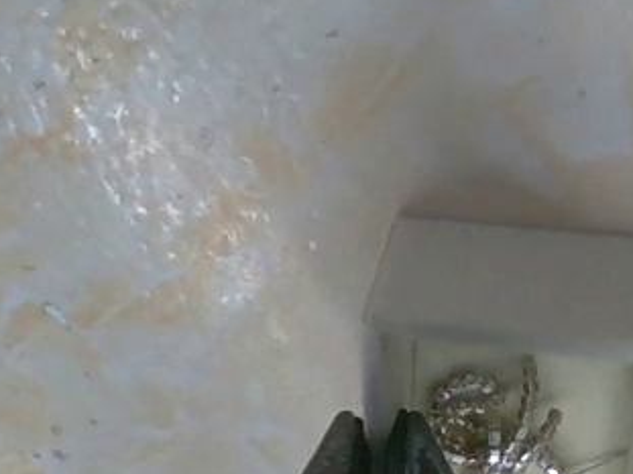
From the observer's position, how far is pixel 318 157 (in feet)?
0.463

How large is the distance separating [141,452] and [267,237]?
0.065 meters

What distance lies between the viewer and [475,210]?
13.9 cm

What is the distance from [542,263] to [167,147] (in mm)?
63

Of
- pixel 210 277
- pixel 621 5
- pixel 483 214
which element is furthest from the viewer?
pixel 210 277

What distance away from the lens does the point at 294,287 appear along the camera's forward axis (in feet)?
0.511

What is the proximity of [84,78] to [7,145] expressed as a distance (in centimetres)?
2.1

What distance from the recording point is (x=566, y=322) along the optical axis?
0.391 feet

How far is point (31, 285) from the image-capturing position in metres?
0.170

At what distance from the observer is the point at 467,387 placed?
0.153 meters

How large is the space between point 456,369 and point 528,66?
2.18 inches

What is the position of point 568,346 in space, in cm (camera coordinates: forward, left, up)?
(11.8, -3.5, -1.5)

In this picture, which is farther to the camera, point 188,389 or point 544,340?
point 188,389

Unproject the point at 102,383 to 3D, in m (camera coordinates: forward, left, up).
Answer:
(0.179, 0.042, -0.030)

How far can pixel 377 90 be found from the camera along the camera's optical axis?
13.3 centimetres

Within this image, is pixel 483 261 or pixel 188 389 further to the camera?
pixel 188 389

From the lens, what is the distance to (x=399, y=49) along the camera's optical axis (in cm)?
12.9

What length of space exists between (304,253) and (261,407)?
38mm

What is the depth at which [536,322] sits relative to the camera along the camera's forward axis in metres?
0.120

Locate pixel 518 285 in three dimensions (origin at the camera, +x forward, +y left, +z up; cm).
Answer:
(12.6, -3.0, -0.7)

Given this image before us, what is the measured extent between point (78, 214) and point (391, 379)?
6.3 cm

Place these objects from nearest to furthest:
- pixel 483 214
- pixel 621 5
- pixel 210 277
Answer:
pixel 621 5 < pixel 483 214 < pixel 210 277

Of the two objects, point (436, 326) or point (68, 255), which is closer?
point (436, 326)
